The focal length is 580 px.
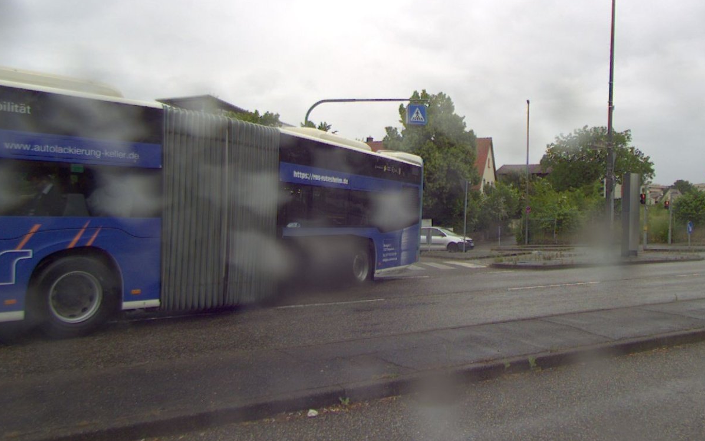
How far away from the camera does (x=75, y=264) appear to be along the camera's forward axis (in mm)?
7054

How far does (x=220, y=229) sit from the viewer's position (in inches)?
329

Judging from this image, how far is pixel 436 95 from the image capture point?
4372cm

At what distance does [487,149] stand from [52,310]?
62165 millimetres

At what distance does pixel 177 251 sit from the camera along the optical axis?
7.91 meters

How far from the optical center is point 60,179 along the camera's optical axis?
22.7 ft

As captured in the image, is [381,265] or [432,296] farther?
[381,265]

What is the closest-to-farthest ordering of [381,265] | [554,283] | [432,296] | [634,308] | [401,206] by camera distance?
1. [634,308]
2. [432,296]
3. [554,283]
4. [381,265]
5. [401,206]

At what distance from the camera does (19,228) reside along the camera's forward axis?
21.8 ft

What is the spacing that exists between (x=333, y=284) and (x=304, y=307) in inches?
72.8

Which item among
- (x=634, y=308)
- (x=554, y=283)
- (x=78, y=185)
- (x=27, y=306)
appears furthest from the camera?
(x=554, y=283)

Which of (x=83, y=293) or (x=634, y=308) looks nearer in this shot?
(x=83, y=293)

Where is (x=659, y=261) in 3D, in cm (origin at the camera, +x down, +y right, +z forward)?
(123, 956, 1775)

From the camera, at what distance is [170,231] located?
25.7 feet

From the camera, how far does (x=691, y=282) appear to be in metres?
12.2

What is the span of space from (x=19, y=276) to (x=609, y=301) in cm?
853

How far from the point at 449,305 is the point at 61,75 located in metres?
6.20

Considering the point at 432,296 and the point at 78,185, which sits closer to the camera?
the point at 78,185

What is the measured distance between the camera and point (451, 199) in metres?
44.0

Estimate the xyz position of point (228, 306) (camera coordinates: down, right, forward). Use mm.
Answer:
(1248, -1862, 8865)

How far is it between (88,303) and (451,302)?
5338 millimetres

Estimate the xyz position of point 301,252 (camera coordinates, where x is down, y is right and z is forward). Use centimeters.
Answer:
(52, -86, 998)

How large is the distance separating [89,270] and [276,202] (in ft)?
9.88
